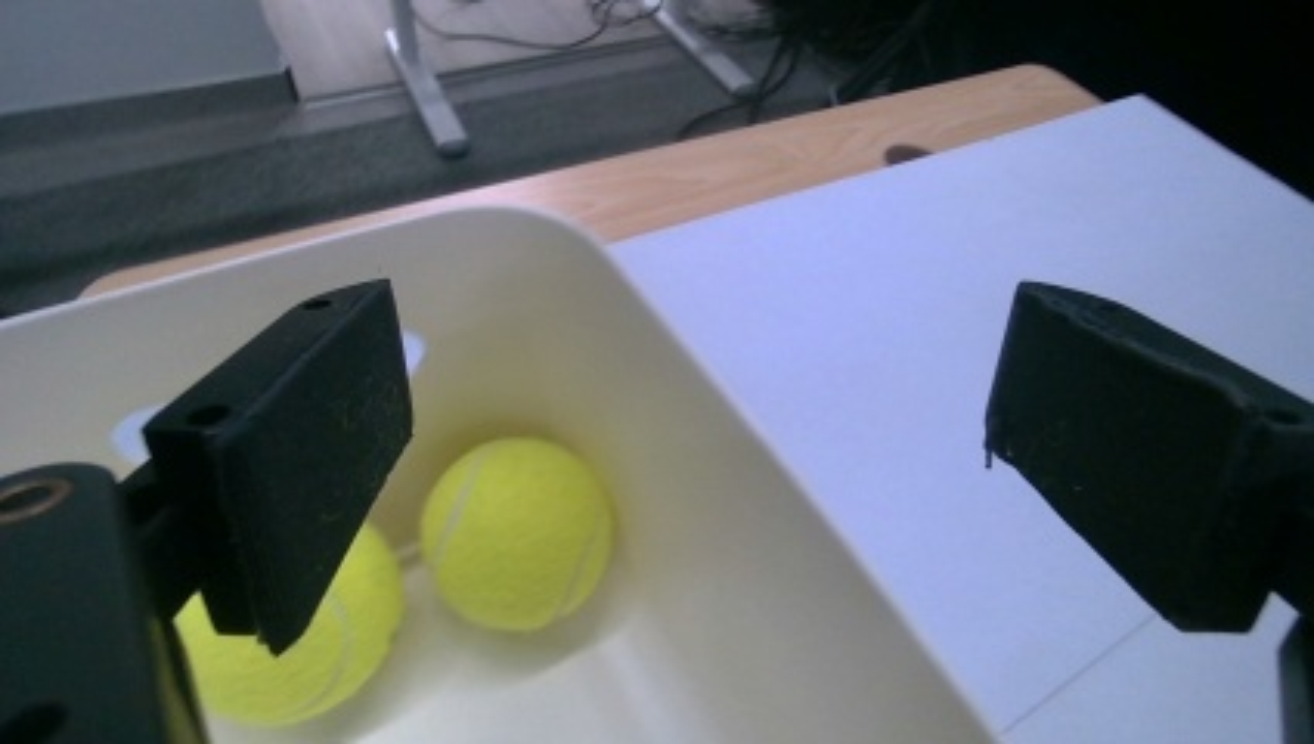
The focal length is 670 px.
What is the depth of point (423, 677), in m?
0.241
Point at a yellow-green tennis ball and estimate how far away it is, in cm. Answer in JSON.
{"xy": [519, 528], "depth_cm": 21.8}
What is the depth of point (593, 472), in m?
0.241
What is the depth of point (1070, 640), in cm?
28.0
